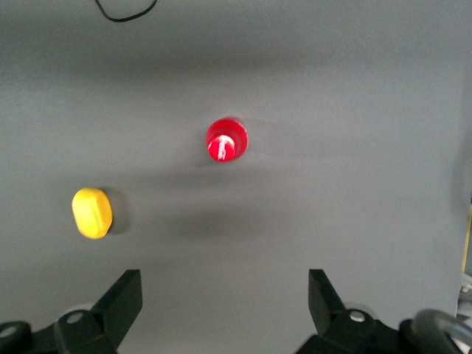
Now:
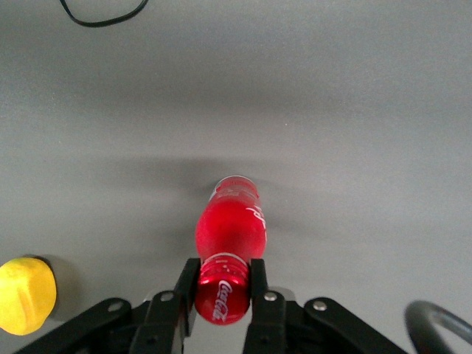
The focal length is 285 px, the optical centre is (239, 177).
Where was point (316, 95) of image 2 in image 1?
[278, 55]
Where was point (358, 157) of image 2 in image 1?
[311, 96]
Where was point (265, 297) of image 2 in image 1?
on the gripper
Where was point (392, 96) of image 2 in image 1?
[331, 50]
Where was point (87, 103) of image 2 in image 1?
[121, 76]
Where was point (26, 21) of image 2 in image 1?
[76, 22]
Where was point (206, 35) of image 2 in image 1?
[199, 20]
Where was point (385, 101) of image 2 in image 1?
[326, 54]
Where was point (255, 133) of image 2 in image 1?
[239, 85]
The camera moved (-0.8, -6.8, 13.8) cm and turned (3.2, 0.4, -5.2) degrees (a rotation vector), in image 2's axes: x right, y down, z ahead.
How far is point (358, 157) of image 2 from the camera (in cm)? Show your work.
Same point in image 1: (311, 96)
Lens distortion: small
Corrected for the turn = (311, 96) rotated by (-3.2, -0.4, 5.2) degrees = (314, 120)
Parallax in x = 314 - 358 = -44 px
Pixels from centre = 314 - 239 = 75 px
Depth = (focal length * move right - pixels from centre * move ahead) / parallax = (285 * (-0.8) - 75 * 13.8) / (-44) = (-228 - 1035) / (-44) = -1263 / (-44) = 28.7 cm
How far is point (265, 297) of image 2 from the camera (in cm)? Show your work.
Same point in image 1: it moves with the camera, so can't triangulate
Estimated depth: about 10.7 cm
